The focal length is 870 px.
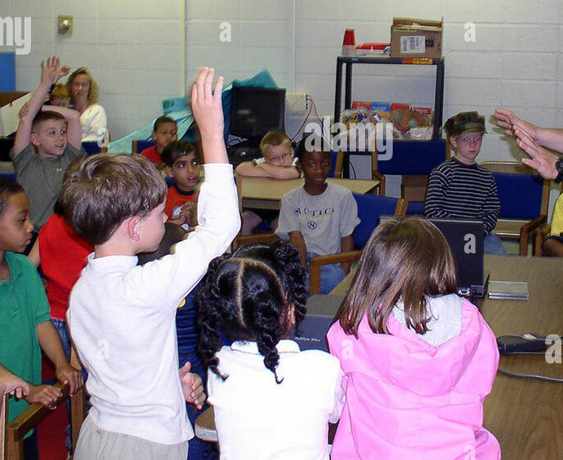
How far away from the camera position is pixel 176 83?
801 centimetres

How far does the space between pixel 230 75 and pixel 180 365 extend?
19.0 feet

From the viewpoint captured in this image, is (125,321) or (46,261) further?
(46,261)

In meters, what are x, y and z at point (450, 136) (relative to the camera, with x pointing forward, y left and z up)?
(4.35, -0.86, 0.47)

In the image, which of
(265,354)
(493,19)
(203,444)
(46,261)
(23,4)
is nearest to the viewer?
(265,354)

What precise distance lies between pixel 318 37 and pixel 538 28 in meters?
1.89

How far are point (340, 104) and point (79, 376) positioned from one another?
519 centimetres

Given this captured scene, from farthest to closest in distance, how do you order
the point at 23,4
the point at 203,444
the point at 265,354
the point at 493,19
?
the point at 23,4 → the point at 493,19 → the point at 203,444 → the point at 265,354

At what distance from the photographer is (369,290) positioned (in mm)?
1759

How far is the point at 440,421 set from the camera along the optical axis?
168cm

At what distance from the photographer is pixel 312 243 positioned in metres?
4.21

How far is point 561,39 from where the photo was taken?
691cm

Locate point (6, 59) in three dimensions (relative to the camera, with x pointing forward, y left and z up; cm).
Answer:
(838, 258, 161)

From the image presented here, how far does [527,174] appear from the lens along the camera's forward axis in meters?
5.22

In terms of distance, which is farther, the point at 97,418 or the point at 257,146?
the point at 257,146

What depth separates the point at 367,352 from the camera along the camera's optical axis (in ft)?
5.69

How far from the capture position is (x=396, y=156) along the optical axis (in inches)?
260

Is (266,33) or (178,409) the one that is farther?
(266,33)

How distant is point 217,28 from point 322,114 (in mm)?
1248

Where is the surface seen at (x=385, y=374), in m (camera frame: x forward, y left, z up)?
(1.72, -0.21, -0.28)

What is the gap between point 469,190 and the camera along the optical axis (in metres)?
4.21

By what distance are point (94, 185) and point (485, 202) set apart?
9.00ft

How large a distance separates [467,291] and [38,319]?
50.8 inches
